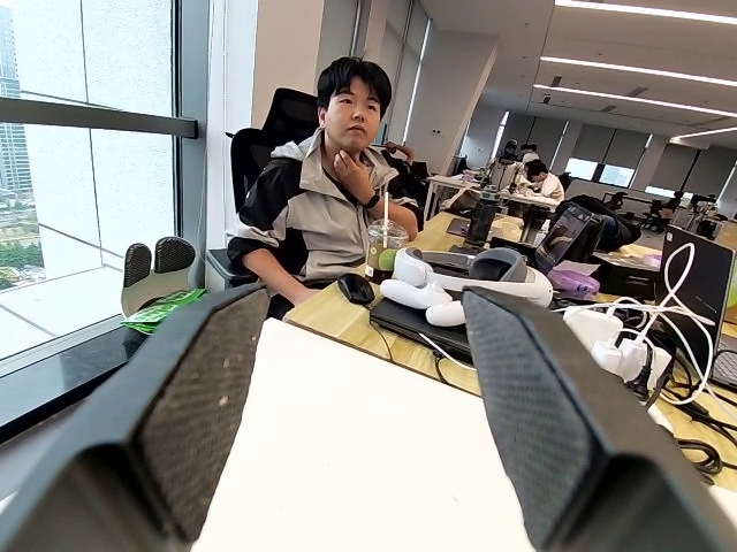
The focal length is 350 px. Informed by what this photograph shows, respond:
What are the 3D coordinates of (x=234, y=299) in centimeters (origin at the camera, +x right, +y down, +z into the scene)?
(-3.0, 0.3, 7.9)

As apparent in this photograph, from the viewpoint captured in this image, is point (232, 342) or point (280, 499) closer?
point (232, 342)

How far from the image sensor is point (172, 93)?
4.743 feet

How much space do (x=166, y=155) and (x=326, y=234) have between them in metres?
1.05

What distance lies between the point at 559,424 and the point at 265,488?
0.31 m

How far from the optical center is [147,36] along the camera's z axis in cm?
138.5

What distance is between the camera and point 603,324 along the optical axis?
21.78 inches

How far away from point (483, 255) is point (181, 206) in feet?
4.81

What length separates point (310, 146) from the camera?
3.289ft

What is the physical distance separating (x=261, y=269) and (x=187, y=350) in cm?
95.7

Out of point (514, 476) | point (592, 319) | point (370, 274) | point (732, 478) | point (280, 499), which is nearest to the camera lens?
point (514, 476)

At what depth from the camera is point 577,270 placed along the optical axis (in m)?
0.97

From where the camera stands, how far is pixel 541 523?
0.06m

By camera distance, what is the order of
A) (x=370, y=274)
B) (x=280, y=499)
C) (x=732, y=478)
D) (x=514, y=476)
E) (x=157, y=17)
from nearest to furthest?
1. (x=514, y=476)
2. (x=280, y=499)
3. (x=732, y=478)
4. (x=370, y=274)
5. (x=157, y=17)

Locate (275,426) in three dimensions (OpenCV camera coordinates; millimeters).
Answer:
(-94, 148, 366)

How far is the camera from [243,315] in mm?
82

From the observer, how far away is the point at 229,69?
1349 mm

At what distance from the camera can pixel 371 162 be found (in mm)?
1059

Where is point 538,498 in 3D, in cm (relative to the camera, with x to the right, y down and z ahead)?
(3.1, 3.8, 6.2)

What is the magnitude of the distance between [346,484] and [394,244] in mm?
542

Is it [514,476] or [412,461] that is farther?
[412,461]

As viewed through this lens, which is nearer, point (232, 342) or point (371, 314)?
point (232, 342)

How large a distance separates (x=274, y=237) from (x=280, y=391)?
67.9cm
